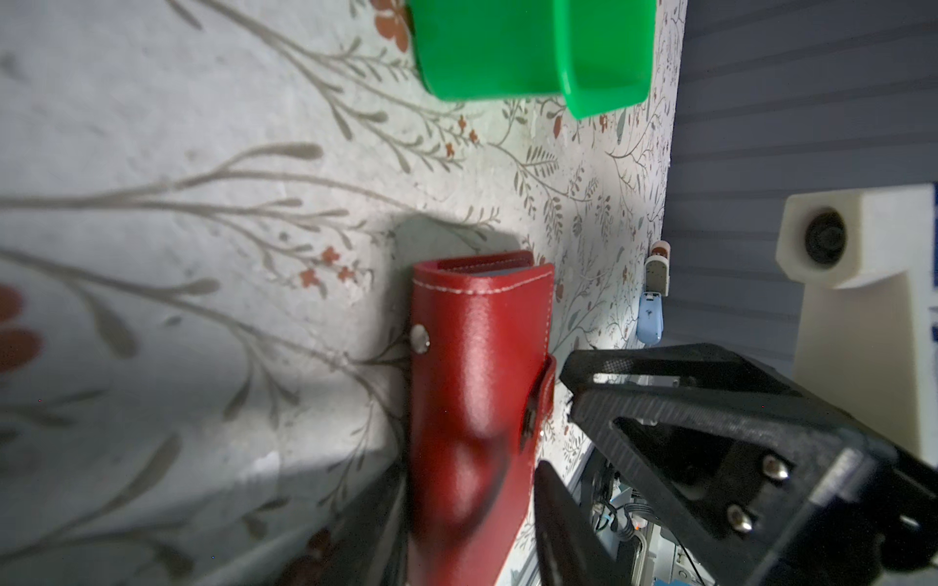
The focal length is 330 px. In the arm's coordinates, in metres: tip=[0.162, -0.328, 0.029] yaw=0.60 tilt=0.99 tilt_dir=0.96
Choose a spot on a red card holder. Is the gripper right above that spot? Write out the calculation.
Red card holder: pixel (483, 365)
Where the gripper would land: (466, 484)
Offset right in the picture ≈ -0.005 m, after correcting for the viewing angle (in raw pixels, the point is right of the landing spot)
Offset up in the picture ≈ 0.036 m
Picture right, in the arm's axes = (cos(yaw), sin(yaw)) = (cos(0.60), sin(0.60)) = (0.825, 0.565)
Picture up, in the arm's axes = (-sin(yaw), cos(yaw)) = (-0.565, 0.825)
Move = offset right * picture right + offset up * picture up = -0.005 * (0.825, 0.565) + 0.036 * (-0.565, 0.825) = (-0.024, 0.027) m
Goal = tip + move = (0.162, -0.328) + (-0.024, 0.027) = (0.138, -0.301) m
Length of the move = sqrt((-0.024)^2 + 0.027^2) = 0.036 m
Lined up (within 0.02 m)? 0.036 >= 0.02, so no
